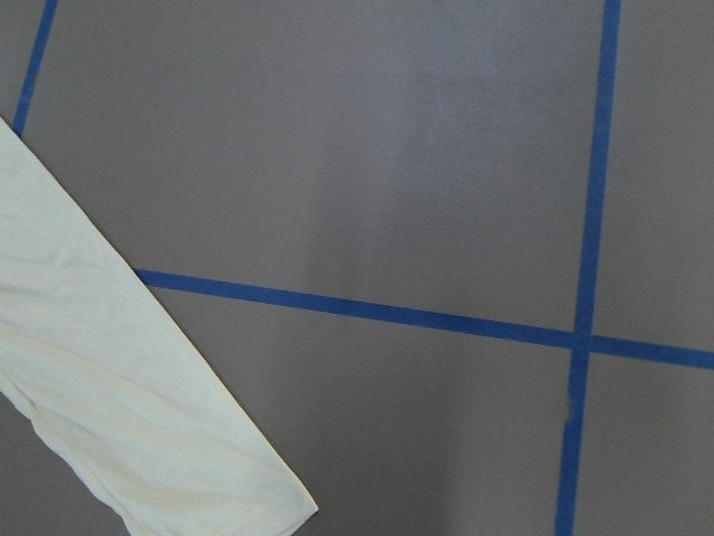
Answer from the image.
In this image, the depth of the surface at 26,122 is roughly 37.3 centimetres.
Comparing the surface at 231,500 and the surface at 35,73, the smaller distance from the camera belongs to the surface at 231,500.
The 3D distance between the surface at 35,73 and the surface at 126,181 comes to 11.8 centimetres.
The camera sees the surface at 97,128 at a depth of 36.4 centimetres.
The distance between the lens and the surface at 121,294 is 34.1 centimetres.
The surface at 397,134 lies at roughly 33.3 centimetres from the camera.
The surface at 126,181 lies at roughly 35.5 centimetres from the camera.
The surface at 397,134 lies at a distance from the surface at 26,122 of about 27.0 centimetres.
